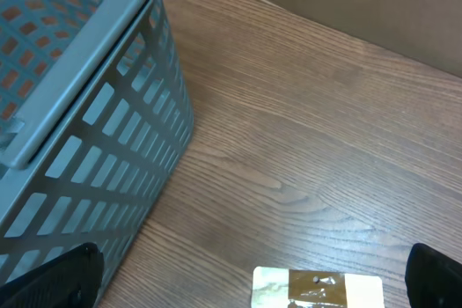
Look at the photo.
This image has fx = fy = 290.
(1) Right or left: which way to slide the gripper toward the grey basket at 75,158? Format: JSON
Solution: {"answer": "left"}
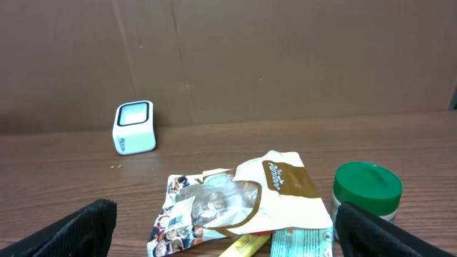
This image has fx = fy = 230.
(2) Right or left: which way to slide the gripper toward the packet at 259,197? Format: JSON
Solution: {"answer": "right"}
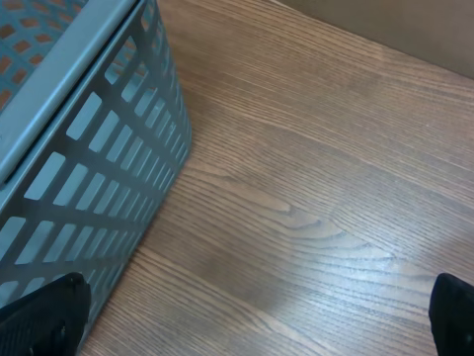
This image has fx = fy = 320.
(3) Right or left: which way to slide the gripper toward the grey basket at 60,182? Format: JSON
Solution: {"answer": "left"}
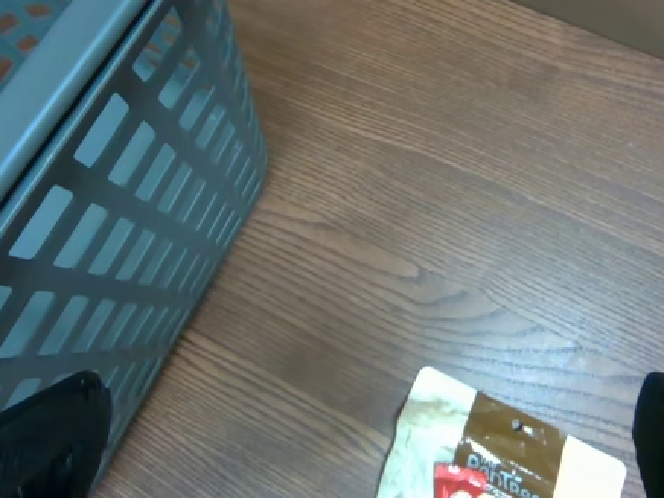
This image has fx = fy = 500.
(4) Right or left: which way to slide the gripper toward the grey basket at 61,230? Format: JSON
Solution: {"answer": "left"}
